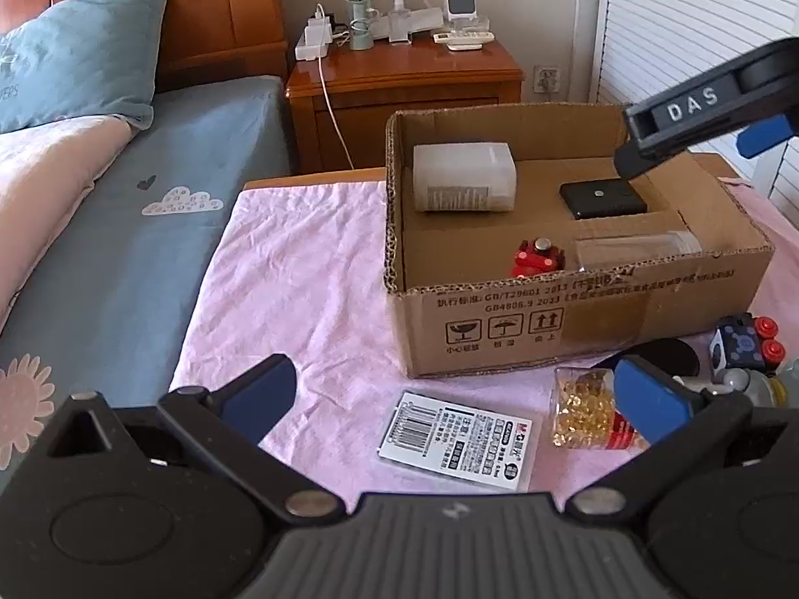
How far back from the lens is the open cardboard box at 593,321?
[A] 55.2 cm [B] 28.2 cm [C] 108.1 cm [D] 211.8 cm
[B] 28.2 cm
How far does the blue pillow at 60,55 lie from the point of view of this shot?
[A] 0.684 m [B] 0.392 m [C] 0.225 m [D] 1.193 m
[A] 0.684 m
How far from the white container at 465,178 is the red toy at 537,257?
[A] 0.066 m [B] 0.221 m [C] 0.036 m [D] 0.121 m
[D] 0.121 m
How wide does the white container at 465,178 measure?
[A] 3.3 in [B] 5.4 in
[A] 3.3 in
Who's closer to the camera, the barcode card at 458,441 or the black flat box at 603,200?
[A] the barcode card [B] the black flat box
[A] the barcode card
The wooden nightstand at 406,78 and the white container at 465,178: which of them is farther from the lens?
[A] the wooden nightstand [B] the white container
[A] the wooden nightstand
